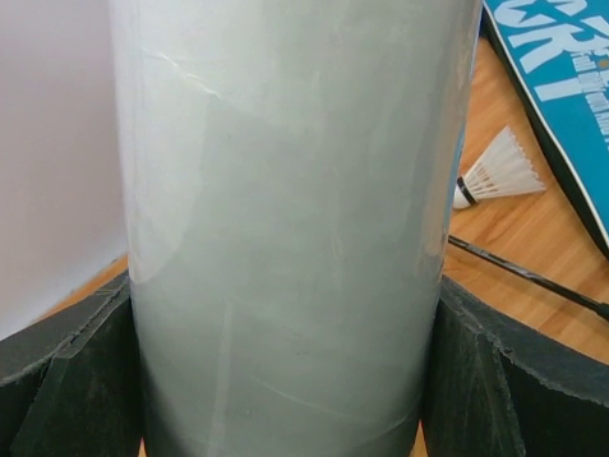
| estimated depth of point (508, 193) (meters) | 0.479 |
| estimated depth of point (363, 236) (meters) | 0.091 |
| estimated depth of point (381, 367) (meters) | 0.102 |
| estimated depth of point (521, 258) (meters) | 0.436 |
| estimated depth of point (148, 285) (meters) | 0.102 |
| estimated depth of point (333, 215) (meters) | 0.088 |
